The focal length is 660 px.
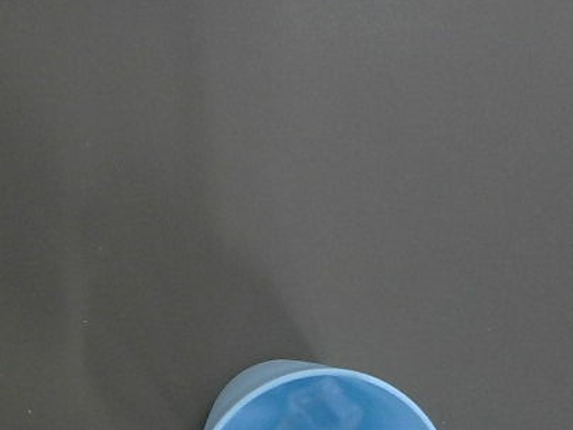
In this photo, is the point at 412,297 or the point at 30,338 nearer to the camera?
the point at 30,338

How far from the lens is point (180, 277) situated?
26.6 centimetres

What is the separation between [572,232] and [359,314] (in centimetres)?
10.4

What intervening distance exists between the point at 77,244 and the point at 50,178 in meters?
0.03

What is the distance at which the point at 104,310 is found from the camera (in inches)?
10.24

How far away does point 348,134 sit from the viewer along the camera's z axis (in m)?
0.28

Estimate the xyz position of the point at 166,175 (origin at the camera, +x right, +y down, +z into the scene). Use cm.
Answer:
(-4.9, -1.6, 26.8)

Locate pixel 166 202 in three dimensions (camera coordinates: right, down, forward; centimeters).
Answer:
(-4.8, -0.5, 26.7)

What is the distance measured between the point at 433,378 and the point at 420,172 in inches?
3.45

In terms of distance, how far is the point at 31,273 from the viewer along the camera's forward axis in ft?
0.84

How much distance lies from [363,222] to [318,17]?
0.294ft

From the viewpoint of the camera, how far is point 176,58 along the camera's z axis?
272mm

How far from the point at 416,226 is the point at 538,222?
57 mm

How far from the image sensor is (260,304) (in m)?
0.27

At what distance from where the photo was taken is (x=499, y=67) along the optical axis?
294 millimetres

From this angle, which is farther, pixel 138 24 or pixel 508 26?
pixel 508 26

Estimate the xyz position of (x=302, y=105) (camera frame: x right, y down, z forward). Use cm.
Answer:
(0.7, -4.6, 27.8)

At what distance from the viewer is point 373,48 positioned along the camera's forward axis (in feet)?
0.94

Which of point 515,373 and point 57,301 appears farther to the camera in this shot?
point 515,373

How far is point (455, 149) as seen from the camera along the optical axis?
28.8 cm

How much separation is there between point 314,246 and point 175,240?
5.7 centimetres
